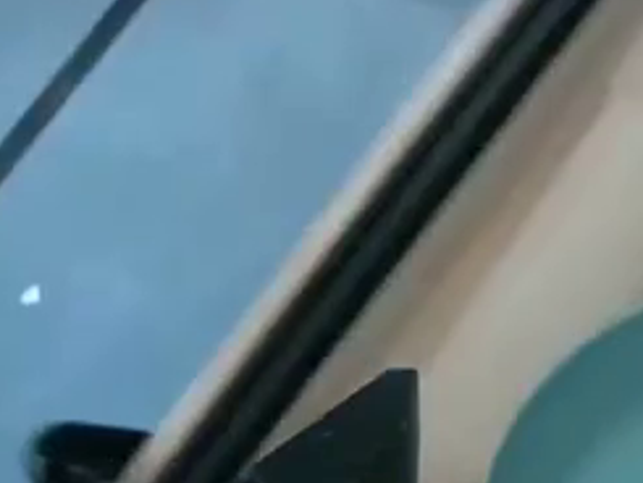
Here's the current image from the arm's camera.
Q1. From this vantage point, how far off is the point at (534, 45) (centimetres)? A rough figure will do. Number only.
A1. 34

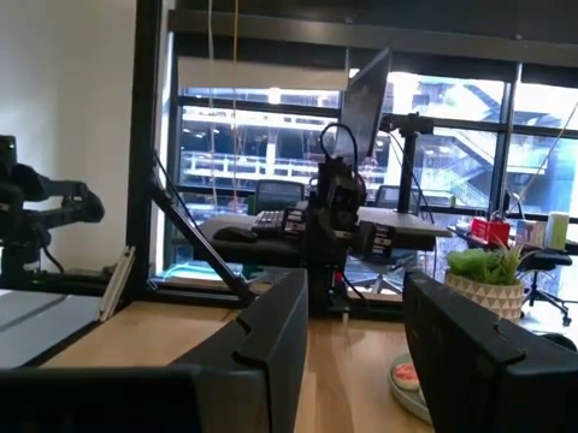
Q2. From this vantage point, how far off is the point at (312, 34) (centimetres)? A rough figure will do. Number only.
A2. 322

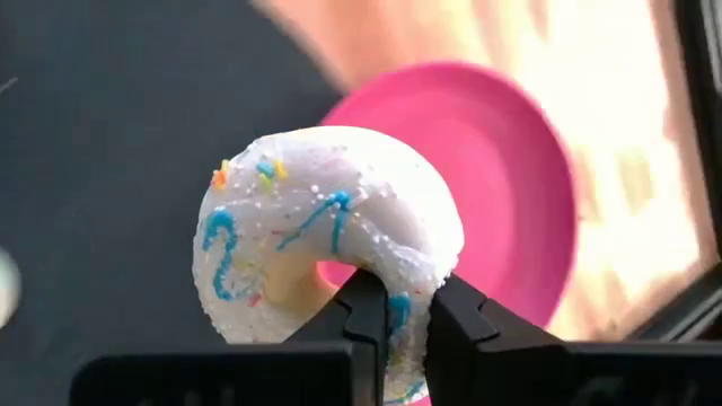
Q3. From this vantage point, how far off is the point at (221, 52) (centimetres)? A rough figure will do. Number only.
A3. 18

